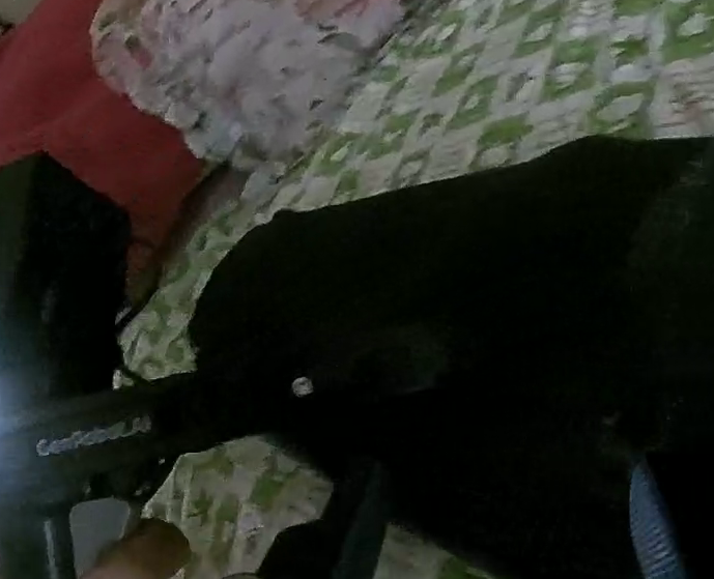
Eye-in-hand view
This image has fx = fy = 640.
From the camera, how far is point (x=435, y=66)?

45cm, roughly.

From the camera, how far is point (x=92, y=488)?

16cm, roughly.

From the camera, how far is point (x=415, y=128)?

42cm, roughly.

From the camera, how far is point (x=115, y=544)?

17cm, roughly.

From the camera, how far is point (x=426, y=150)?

39cm, roughly.

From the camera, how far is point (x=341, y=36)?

54cm, roughly.

